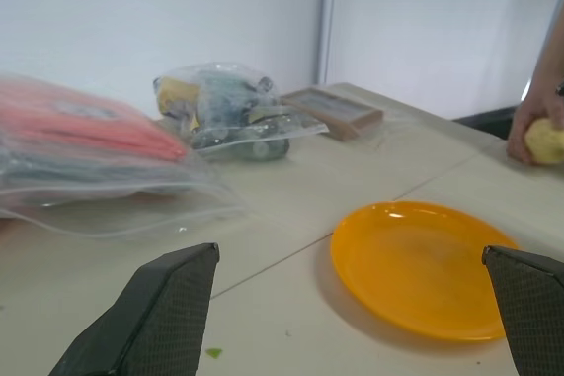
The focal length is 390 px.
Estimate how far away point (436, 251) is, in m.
0.39
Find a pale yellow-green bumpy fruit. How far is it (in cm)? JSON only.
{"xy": [549, 143], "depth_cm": 56.3}
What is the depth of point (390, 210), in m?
0.44
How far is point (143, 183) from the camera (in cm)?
37.9
